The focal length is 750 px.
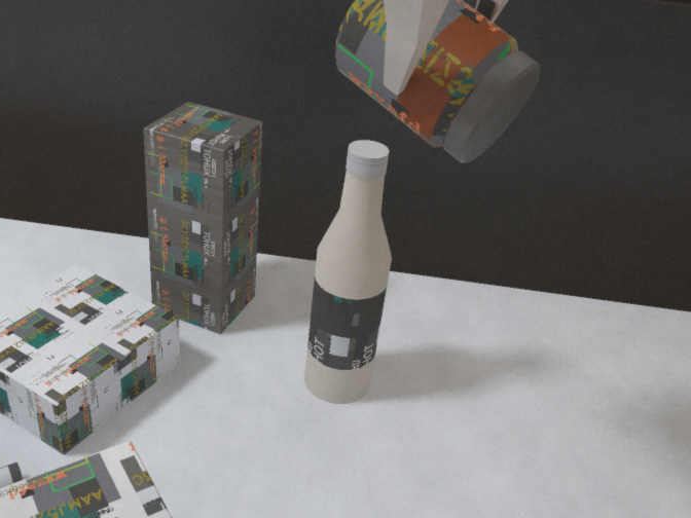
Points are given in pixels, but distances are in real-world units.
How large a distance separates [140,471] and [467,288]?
1.820 feet

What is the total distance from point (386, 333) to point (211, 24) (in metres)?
0.427

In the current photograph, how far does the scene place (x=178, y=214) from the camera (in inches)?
25.88

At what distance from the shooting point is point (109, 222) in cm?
105.0

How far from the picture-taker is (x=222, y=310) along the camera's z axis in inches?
27.55

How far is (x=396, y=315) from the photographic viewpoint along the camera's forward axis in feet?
2.521

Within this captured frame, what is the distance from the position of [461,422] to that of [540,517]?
10.5 cm

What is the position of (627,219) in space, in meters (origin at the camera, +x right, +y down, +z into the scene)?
(0.365, -0.051, 0.980)

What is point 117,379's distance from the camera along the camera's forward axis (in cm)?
60.0

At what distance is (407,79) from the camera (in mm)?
387

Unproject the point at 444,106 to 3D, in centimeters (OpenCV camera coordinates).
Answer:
(5.1, -7.9, 38.7)

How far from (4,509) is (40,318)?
35.5 centimetres

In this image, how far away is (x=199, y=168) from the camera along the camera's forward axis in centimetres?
62.3

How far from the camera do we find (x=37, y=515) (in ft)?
0.958

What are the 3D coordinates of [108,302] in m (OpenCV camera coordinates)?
(-0.206, 0.038, 0.649)

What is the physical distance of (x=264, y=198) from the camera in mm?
1008
